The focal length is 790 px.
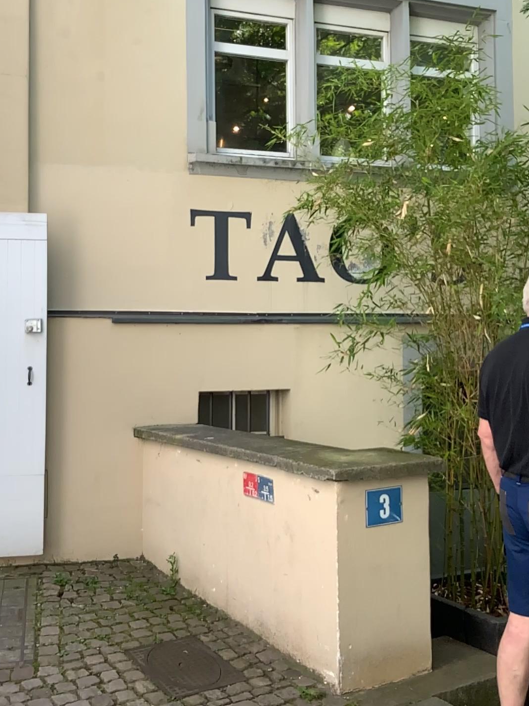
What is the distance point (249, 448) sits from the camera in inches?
163

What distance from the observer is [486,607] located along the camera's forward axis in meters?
4.27

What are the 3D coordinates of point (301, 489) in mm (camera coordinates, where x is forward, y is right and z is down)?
(3599, 164, 609)

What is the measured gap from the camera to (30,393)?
4753 mm

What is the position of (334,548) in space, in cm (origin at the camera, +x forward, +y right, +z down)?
(342, 30, 83)

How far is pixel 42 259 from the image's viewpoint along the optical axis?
478 centimetres

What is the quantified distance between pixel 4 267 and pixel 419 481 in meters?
2.74

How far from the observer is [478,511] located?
4338 millimetres

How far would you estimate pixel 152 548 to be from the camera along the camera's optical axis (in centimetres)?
502

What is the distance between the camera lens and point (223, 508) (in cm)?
425

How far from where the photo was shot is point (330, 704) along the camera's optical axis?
328 centimetres

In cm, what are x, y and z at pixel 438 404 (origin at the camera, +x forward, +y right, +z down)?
(440, 95, 28)

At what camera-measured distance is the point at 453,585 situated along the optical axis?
4.40 m
